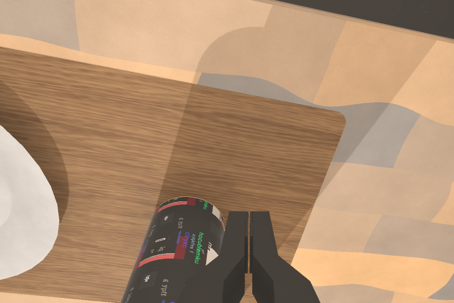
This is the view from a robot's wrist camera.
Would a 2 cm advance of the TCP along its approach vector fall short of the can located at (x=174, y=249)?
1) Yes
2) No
1

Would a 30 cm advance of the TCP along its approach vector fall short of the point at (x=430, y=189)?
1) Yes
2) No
2

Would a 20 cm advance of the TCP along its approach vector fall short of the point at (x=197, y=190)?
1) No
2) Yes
1

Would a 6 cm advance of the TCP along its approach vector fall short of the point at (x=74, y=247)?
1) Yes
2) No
1

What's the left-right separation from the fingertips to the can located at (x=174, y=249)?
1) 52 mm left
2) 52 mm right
1

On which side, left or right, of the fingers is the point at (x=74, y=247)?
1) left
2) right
1

